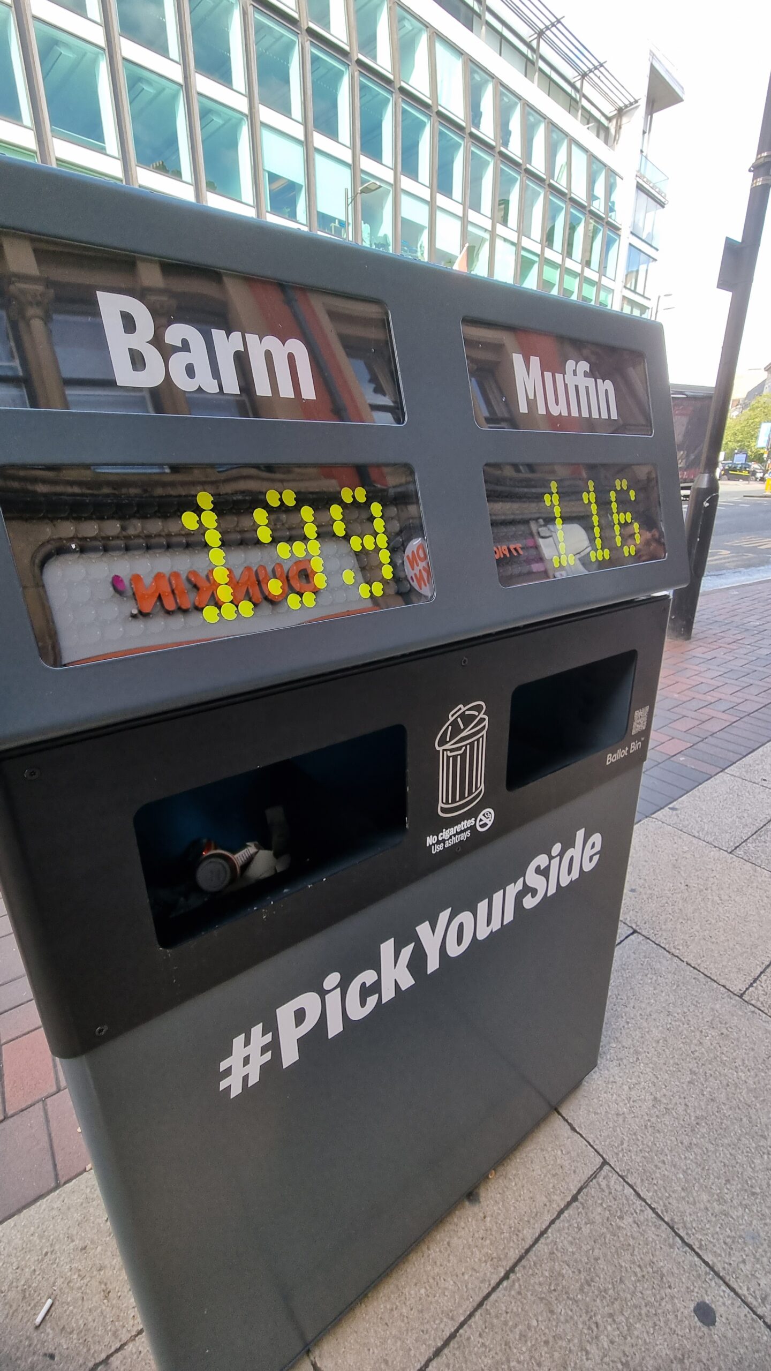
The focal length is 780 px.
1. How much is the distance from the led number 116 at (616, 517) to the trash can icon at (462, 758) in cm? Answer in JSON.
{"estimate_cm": 39}
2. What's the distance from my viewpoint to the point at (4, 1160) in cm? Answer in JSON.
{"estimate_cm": 136}
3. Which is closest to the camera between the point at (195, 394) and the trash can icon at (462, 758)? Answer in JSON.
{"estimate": "point at (195, 394)"}
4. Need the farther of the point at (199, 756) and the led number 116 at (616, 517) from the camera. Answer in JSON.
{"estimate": "led number 116 at (616, 517)"}
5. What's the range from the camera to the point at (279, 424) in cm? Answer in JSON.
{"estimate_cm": 71}
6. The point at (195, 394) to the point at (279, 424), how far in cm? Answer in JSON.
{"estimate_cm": 8}
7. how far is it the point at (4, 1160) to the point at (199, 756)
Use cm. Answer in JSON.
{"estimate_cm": 112}
